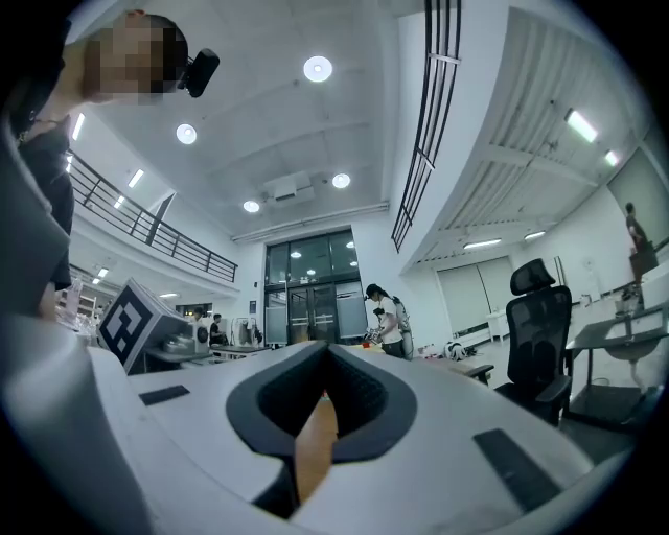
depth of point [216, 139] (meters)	2.92
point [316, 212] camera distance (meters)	5.49
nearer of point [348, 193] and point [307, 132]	point [307, 132]
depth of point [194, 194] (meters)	4.05
